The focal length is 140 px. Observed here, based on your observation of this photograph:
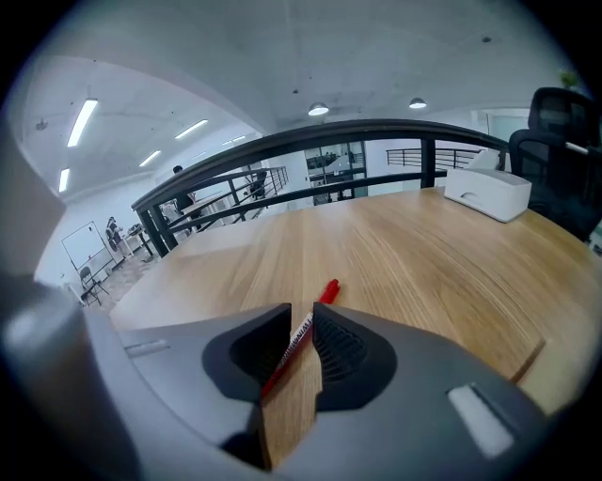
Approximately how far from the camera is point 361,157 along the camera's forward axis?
20.714ft

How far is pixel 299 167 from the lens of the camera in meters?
6.418

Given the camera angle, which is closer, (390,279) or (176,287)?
(390,279)

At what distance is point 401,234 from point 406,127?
514mm

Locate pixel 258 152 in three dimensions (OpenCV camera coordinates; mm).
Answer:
(-159, -302, 468)

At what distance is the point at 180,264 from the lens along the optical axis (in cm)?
31.5

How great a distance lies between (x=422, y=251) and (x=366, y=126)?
1.601 ft

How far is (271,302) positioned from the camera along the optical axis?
0.561 feet

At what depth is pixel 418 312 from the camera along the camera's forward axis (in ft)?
0.364

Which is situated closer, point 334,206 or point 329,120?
point 334,206

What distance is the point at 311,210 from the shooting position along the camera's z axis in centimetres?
44.1

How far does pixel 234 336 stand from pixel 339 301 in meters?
0.126

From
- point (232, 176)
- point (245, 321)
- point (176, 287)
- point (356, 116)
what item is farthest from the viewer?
point (356, 116)

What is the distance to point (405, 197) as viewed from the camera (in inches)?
15.18

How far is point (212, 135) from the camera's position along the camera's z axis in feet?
11.815

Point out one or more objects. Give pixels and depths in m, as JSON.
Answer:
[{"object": "red pen", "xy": [326, 291], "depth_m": 0.159}]

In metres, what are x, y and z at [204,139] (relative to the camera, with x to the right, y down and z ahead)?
(-3.157, -3.103, 3.579)

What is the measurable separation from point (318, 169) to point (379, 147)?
3.252 metres
